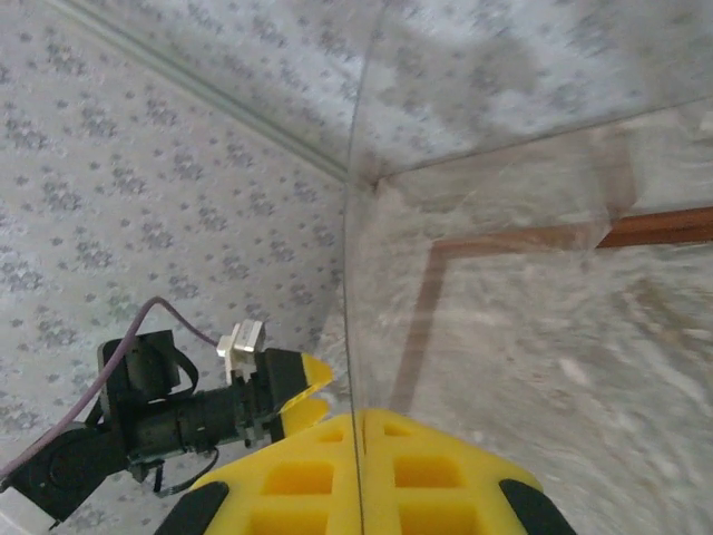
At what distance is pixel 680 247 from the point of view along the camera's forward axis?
34.4cm

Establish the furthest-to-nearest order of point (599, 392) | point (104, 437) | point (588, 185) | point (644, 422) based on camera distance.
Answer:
point (588, 185)
point (104, 437)
point (599, 392)
point (644, 422)

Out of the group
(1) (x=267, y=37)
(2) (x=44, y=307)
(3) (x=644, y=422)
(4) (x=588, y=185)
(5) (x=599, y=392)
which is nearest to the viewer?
(3) (x=644, y=422)

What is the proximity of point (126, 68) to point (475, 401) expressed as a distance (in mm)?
646

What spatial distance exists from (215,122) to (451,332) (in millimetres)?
492

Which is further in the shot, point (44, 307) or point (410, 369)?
point (44, 307)

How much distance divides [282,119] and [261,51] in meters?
0.161

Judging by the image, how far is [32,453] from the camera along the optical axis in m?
0.353

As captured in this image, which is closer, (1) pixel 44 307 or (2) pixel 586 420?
(2) pixel 586 420

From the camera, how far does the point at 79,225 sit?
1.956 feet

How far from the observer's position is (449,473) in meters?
0.070

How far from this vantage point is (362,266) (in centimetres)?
71.6

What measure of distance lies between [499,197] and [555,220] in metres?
0.091

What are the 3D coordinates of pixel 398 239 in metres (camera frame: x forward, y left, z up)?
(0.663, -0.061, 0.044)

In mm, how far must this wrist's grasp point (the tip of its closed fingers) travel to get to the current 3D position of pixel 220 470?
34

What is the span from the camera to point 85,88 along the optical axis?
23.45 inches

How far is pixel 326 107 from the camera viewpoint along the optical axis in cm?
63.5

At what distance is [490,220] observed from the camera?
1.721 feet

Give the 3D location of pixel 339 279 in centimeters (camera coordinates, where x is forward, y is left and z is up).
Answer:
(82.1, 3.5, -2.1)

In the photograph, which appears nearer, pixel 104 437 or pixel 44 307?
pixel 104 437

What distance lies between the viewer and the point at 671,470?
0.296 meters

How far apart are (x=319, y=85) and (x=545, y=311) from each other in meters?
0.406

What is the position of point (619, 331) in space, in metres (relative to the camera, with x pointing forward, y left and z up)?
(0.357, -0.217, -0.053)

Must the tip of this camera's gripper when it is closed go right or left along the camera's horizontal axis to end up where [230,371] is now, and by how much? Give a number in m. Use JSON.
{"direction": "left", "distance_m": 0.133}

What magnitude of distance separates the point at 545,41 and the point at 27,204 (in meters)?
0.640

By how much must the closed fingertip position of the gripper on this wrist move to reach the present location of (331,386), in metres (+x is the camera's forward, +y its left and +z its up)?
(0.559, 0.041, -0.142)

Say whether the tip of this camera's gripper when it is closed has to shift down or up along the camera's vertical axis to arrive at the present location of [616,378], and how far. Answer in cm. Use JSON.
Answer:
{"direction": "down", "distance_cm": 5.3}
